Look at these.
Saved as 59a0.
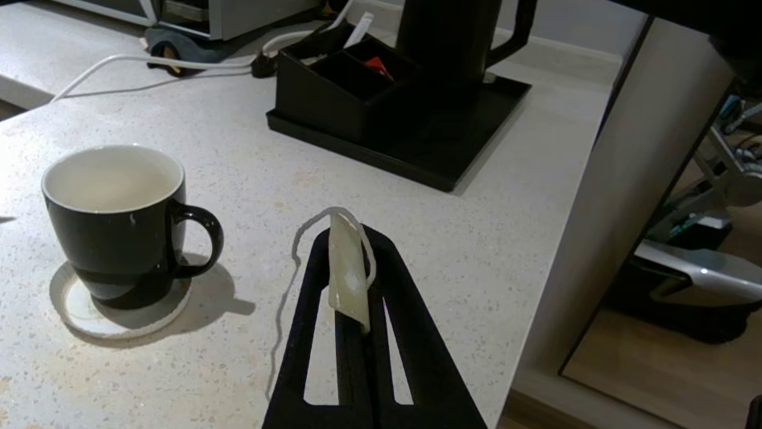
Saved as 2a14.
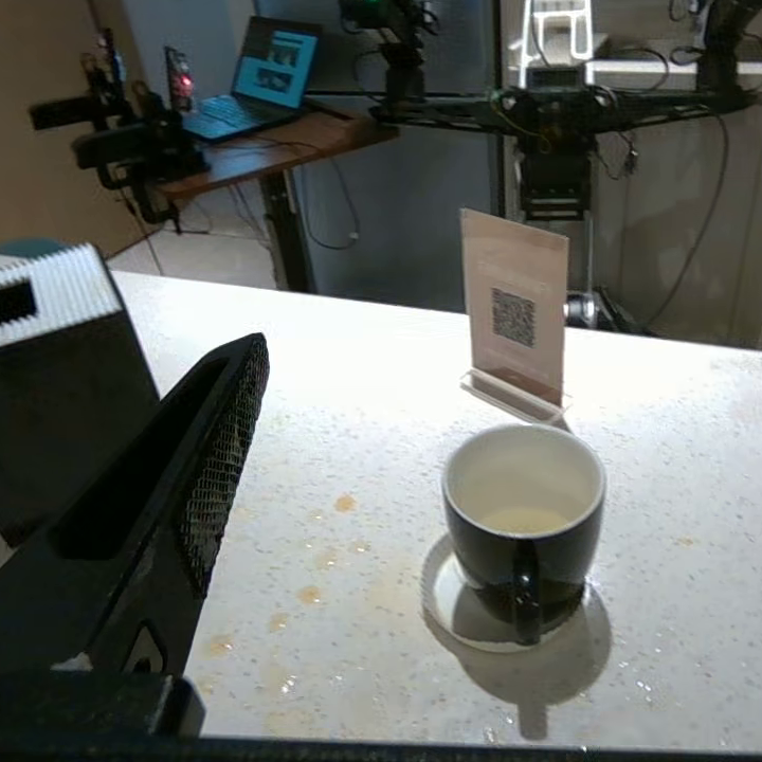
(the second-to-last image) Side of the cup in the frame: left.
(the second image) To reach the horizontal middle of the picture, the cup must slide left.
